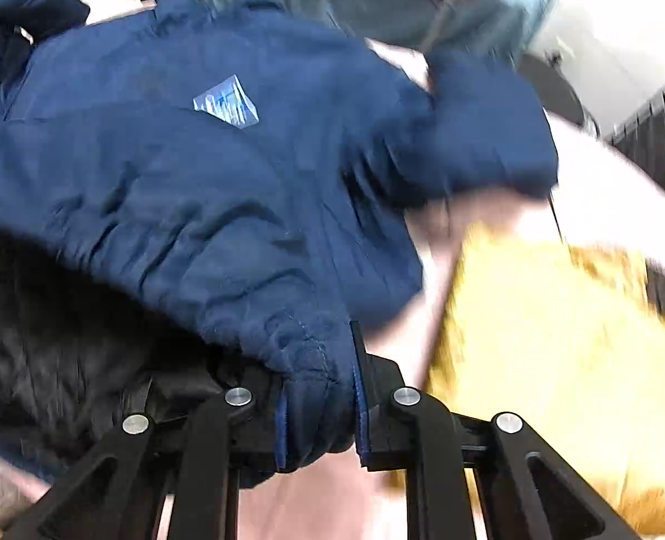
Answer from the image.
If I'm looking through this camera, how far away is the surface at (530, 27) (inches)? 23.8in
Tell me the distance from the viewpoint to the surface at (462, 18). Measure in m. 0.565m
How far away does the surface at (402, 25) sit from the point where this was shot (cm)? 64.5cm
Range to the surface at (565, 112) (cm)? 77.1cm
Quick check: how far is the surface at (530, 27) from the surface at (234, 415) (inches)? 39.9in
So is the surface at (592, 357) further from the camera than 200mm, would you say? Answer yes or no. yes
